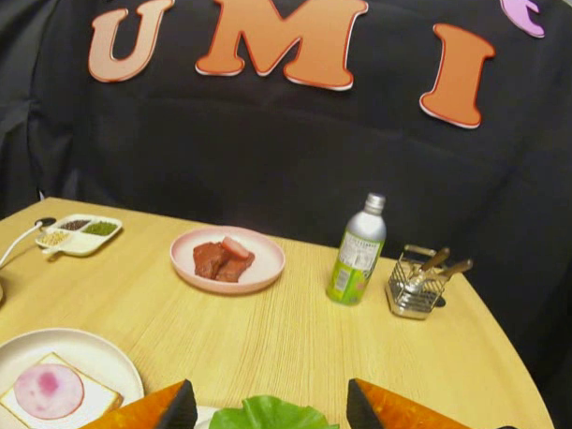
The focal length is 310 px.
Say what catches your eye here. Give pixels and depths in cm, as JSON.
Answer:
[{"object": "green-labelled bottle", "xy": [358, 253], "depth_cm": 41.7}, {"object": "divided condiment dish", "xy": [79, 234], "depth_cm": 51.0}]

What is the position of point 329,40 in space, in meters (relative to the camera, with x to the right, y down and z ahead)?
(0.098, -0.456, 0.585)

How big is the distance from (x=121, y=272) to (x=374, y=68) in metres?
0.686

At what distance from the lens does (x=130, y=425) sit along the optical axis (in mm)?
75

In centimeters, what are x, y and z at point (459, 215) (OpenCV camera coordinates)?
(42.5, -1.1, 67.5)

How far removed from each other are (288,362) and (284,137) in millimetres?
554

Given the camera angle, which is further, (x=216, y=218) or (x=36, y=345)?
(x=216, y=218)

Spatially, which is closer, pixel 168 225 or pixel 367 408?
pixel 367 408

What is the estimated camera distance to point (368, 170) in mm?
683

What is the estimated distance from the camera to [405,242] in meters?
0.722

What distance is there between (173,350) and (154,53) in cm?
80.6

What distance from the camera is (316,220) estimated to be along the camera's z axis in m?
0.751

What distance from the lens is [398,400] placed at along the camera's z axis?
3.93 inches

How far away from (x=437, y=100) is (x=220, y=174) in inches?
22.18

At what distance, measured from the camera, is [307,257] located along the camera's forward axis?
1.946ft

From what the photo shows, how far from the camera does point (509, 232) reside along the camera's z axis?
654 mm

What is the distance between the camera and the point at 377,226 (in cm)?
41.0

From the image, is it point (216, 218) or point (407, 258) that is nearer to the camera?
point (407, 258)
